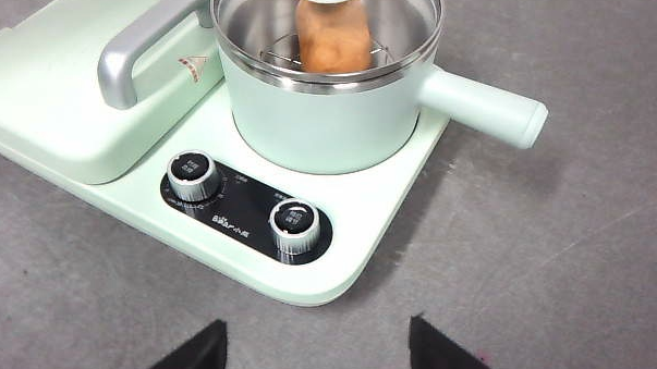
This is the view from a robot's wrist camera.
Suppose the lid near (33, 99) stays put and the orange-brown potato is blown toward it. Would the orange-brown potato drift to the right in the photo?
No
If a visual-servo error is the orange-brown potato's pixel position minus the lid's, does the x part of that error point right or left?
Right
Trimming the image from the top edge downward, which of the orange-brown potato or the lid stays visible longer?
The lid
Moving your eyes upward from the bottom of the picture, which do you hit first: the orange-brown potato or the lid?
The lid
